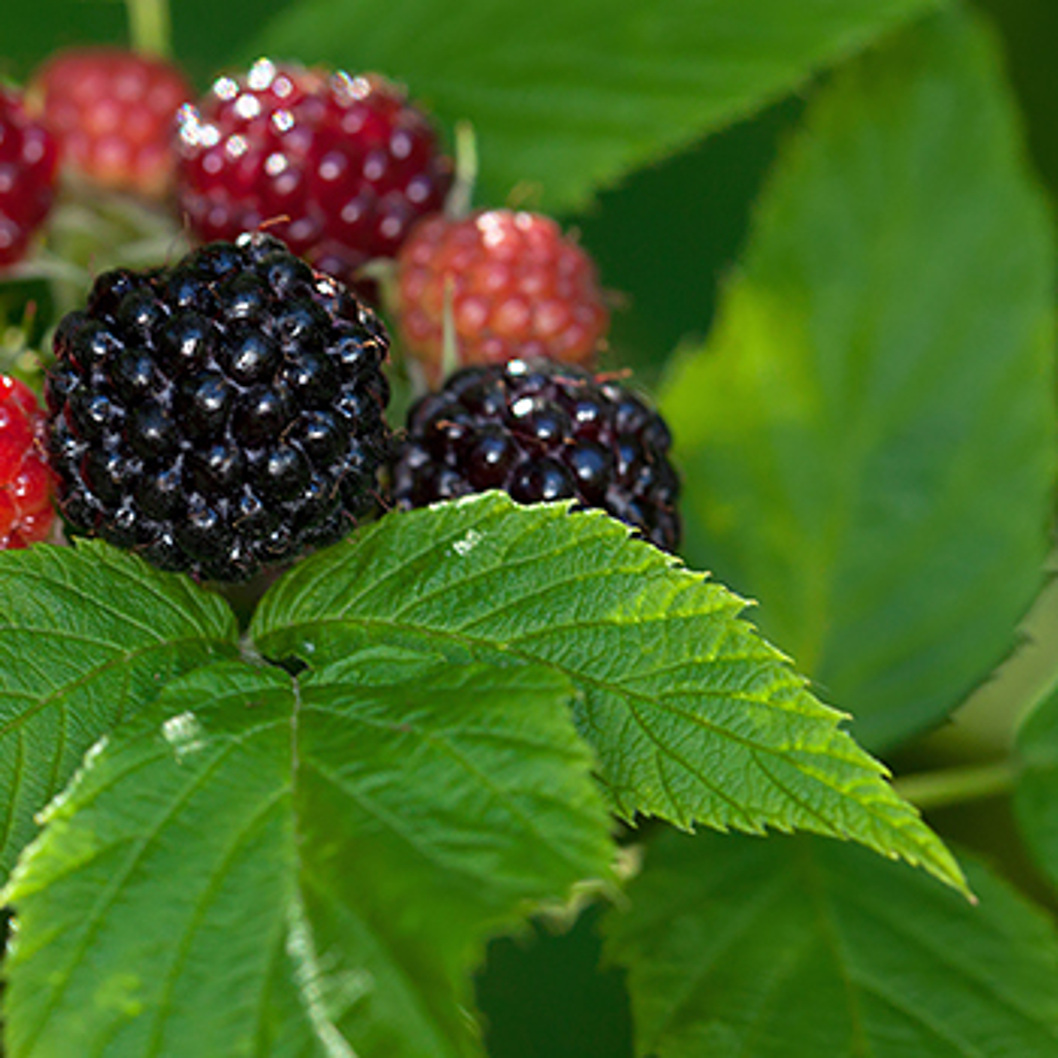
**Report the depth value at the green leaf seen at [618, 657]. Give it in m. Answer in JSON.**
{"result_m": 0.087}

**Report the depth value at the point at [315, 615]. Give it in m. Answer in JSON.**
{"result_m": 0.091}

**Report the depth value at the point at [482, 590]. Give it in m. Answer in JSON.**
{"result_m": 0.089}

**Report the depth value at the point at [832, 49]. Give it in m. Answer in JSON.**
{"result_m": 0.118}

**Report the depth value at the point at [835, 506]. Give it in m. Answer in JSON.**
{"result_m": 0.119}

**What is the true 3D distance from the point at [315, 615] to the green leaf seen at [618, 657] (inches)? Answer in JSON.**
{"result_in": 0.5}

